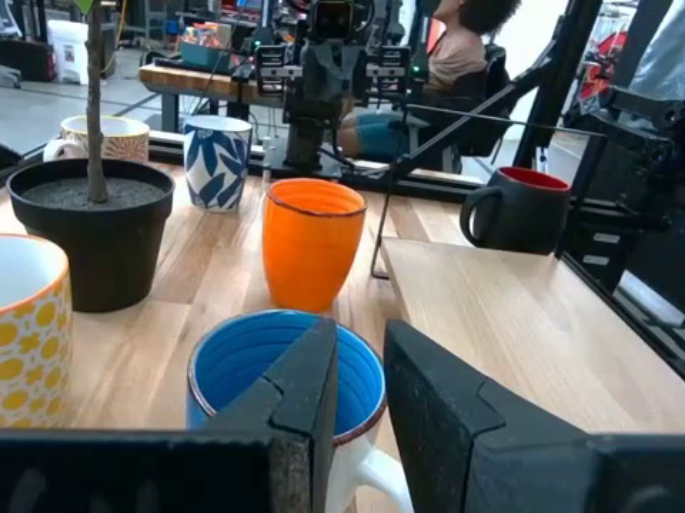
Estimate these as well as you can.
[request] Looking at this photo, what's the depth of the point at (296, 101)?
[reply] It's 26.4 inches away.
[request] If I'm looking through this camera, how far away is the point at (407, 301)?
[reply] Depth: 14.8 inches.
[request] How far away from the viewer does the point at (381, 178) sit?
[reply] Roughly 27.9 inches from the viewpoint.
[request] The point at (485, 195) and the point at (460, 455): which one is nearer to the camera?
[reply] The point at (460, 455).
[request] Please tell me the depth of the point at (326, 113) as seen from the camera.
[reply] Close to 27.0 inches.
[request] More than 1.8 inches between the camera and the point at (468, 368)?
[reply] yes
